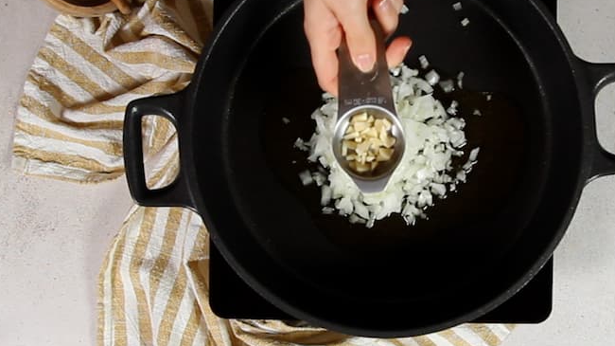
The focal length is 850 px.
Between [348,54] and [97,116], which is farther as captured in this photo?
[97,116]

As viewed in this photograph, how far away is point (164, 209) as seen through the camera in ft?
3.16

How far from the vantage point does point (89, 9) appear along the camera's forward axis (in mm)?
955

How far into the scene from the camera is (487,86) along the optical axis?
857 millimetres

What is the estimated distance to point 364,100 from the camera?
2.34 ft

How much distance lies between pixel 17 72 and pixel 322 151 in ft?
1.34

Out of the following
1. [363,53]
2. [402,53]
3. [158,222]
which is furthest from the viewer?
[158,222]

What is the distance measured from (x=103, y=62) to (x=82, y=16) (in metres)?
0.06

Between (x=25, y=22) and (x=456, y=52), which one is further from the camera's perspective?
(x=25, y=22)

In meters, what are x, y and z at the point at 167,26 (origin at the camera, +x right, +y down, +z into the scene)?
(-0.15, -0.16, 0.95)

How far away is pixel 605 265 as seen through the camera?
95 cm

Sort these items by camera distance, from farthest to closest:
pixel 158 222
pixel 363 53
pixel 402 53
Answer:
pixel 158 222, pixel 402 53, pixel 363 53

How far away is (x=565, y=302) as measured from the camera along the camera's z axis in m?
0.96

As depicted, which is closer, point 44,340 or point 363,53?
point 363,53

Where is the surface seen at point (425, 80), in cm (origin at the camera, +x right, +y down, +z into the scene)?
(12, -9, 86)

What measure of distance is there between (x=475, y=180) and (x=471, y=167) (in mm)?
14

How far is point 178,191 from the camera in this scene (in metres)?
0.80

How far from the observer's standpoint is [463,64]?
0.86 m

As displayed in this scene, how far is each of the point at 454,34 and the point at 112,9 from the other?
384 mm

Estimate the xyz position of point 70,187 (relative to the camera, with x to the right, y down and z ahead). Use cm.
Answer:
(-27, 2, 102)

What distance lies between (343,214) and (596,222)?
31 centimetres

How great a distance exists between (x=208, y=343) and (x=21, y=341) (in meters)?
0.23

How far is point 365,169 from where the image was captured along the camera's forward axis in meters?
0.78
